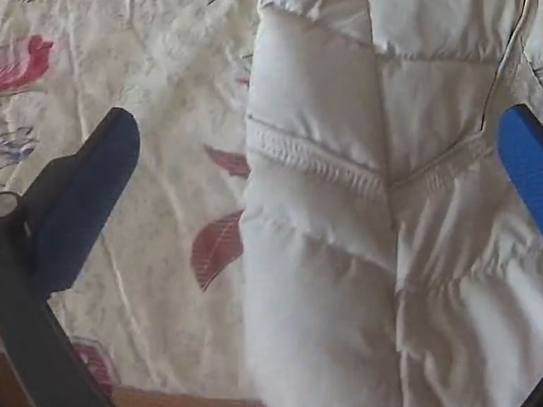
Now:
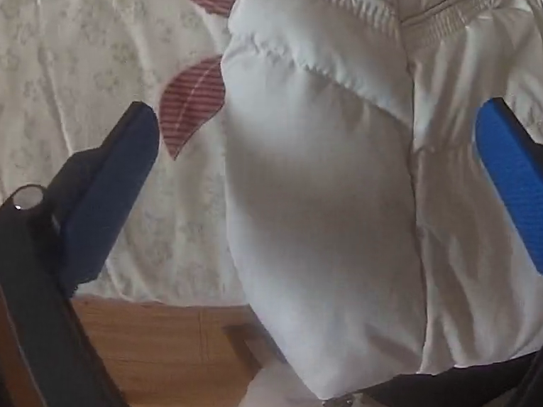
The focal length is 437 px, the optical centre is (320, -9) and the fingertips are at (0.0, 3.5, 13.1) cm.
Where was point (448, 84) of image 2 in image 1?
[430, 236]
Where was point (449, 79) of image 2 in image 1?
[432, 230]
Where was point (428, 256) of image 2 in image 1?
[405, 373]
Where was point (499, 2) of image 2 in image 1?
[490, 149]
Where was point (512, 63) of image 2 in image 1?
[497, 207]
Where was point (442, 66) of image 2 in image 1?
[426, 221]
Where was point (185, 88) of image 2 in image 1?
[212, 236]
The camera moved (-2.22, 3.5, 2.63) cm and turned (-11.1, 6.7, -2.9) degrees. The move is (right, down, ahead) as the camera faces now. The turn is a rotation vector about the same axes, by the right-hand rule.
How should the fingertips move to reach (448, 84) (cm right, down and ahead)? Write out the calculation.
In image 1: (430, 236)
Lens distortion: too large to triangulate
Estimated depth ~ 13.8 cm
Right of the camera ~ 4.2 cm
Down from the camera ~ 3.1 cm
Offset = (right, down, depth) - fingertips = (4.2, 3.1, 13.8) - (0.0, 3.5, 13.1) = (4.2, -0.4, 0.7) cm
Would the fingertips close on that exact spot? maybe
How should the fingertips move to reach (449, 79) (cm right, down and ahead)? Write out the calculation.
In image 1: (432, 230)
Lens distortion: too large to triangulate
Estimated depth ~ 13.9 cm
Right of the camera ~ 4.3 cm
Down from the camera ~ 2.9 cm
Offset = (right, down, depth) - fingertips = (4.3, 2.9, 13.9) - (0.0, 3.5, 13.1) = (4.3, -0.6, 0.8) cm
Would the fingertips close on that exact spot? maybe
